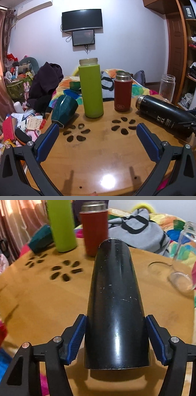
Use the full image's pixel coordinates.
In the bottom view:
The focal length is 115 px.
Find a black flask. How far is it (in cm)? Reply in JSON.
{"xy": [117, 306], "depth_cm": 10.2}
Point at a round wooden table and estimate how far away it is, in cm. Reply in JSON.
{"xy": [39, 299], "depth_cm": 17.6}
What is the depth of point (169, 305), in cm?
17.2
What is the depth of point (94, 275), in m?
0.14
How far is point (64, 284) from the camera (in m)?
0.20
